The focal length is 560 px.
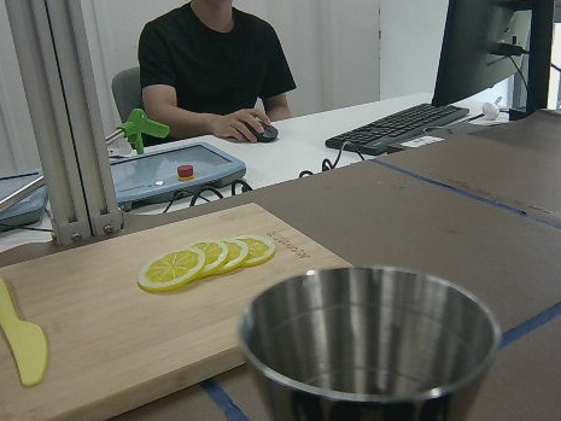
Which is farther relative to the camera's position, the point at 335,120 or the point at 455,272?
the point at 335,120

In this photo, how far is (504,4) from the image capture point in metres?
1.047

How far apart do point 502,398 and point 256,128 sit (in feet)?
3.524

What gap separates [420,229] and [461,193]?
121mm

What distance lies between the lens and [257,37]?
5.906ft

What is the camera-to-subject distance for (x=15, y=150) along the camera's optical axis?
7.690 feet

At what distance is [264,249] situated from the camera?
0.520 meters

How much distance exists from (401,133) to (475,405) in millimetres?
971

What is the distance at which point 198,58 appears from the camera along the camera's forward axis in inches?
67.16

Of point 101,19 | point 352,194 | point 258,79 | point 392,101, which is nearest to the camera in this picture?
point 352,194

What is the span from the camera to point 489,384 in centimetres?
35.9

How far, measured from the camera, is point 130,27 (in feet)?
8.009

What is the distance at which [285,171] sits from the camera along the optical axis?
1.103 meters

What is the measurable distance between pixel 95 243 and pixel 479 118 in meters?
1.117

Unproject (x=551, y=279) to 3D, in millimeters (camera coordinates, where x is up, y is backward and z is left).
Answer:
(-60, -473, -235)

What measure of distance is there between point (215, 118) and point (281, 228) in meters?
0.907

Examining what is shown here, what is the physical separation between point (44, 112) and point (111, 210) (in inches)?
4.71

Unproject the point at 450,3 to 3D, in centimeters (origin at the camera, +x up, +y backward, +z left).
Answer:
(33.6, -88.8, -27.5)

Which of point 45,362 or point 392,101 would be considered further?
point 392,101

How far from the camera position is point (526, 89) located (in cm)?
111.2

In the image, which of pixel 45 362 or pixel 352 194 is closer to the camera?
pixel 45 362

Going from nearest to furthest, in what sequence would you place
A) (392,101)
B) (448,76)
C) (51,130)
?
1. (51,130)
2. (448,76)
3. (392,101)

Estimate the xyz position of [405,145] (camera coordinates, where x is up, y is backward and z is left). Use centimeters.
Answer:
(11.8, -99.8, -22.6)
